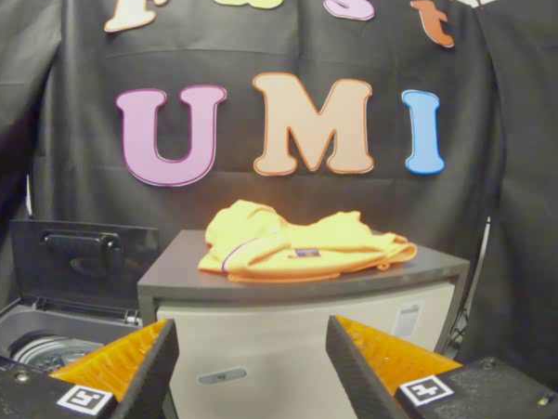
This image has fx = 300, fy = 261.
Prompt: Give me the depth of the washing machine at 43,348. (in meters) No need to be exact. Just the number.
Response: 0.44

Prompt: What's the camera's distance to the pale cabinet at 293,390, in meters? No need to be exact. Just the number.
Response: 0.29

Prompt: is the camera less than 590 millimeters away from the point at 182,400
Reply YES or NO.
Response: YES

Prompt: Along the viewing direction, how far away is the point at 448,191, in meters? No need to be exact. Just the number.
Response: 0.85

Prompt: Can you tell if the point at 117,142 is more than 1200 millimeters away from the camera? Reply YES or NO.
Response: NO

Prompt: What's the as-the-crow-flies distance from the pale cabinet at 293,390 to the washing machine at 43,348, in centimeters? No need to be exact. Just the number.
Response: 55

